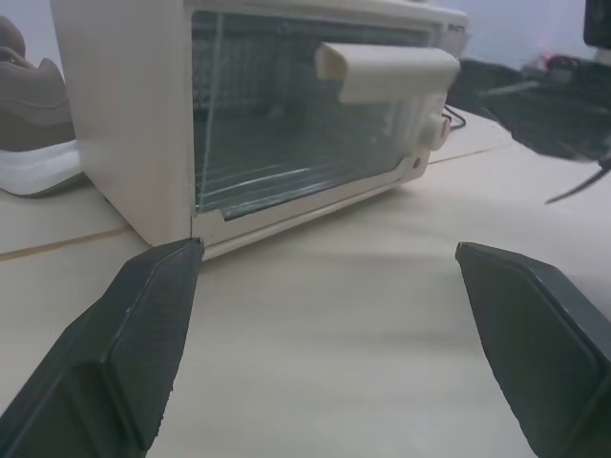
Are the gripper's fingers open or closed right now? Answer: Open
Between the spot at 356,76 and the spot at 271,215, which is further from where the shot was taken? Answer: The spot at 271,215
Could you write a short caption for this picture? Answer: A robot gripper faces a white toaster oven on a pale tabletop.
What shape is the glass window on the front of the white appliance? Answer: Roughly rectangular
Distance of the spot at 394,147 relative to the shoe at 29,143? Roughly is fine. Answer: 30 centimeters
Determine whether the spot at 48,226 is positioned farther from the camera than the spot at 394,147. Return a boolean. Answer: False
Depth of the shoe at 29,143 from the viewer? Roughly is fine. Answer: 29 centimeters
